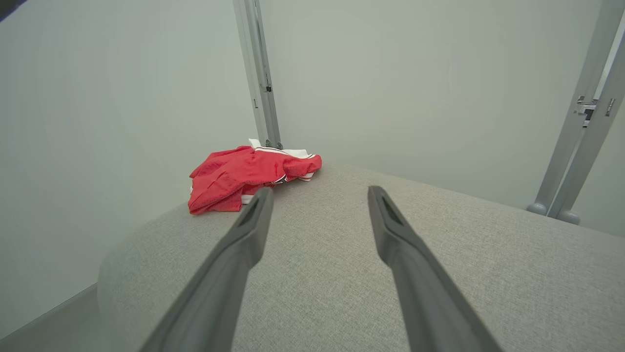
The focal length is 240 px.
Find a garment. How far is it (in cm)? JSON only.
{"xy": [244, 169], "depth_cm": 43.8}
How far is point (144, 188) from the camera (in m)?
0.744
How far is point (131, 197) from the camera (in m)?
0.723
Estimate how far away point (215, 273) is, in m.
0.068
